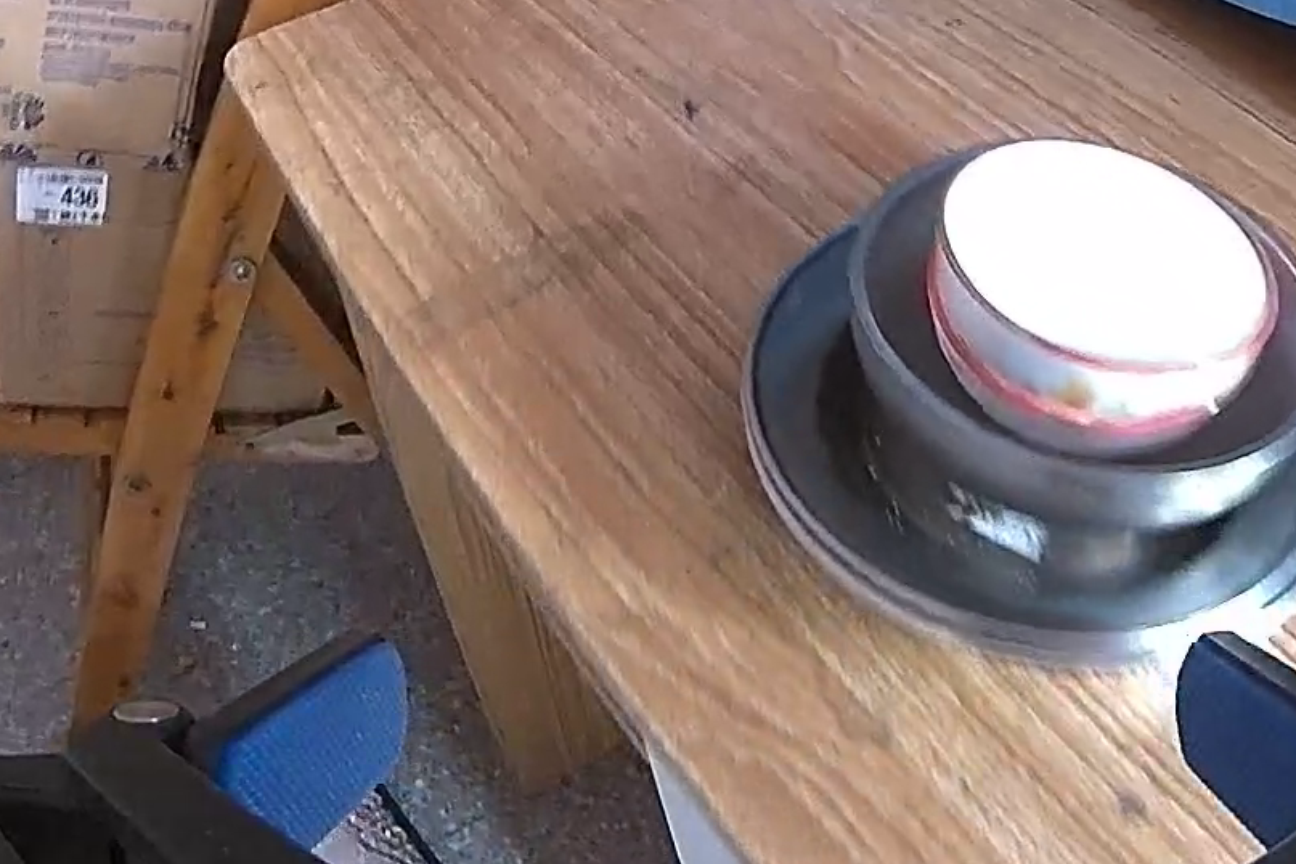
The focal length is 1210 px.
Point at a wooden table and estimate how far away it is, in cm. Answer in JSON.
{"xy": [535, 148], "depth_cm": 41.3}
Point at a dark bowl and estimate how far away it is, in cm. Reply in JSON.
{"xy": [1073, 500], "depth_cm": 26.0}
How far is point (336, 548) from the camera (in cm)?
112.0
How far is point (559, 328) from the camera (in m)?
0.353
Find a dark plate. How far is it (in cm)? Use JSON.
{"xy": [824, 468], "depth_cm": 28.0}
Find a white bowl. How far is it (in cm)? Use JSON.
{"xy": [1099, 299], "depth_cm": 26.9}
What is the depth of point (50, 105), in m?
0.547
